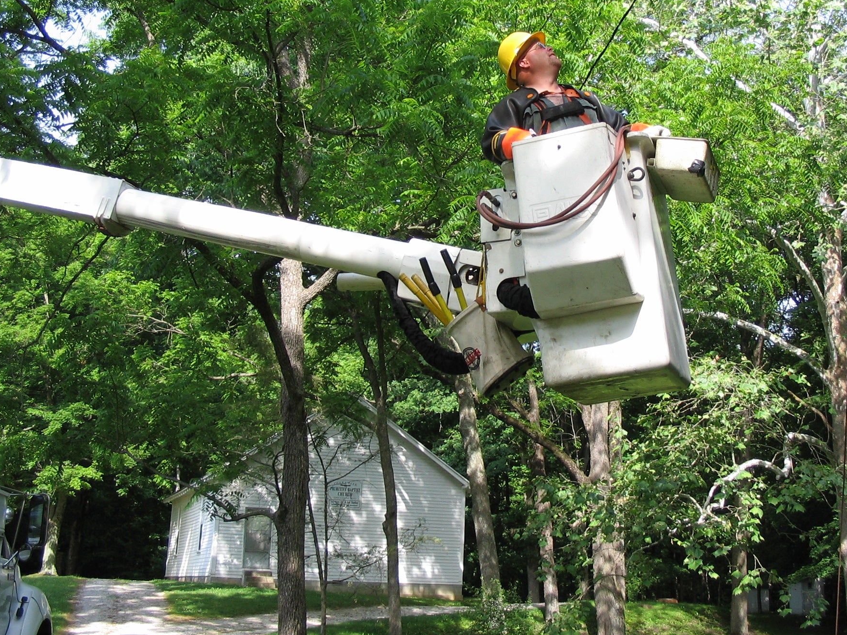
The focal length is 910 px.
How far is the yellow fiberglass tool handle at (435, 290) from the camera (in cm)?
447.3
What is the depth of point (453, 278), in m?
4.391
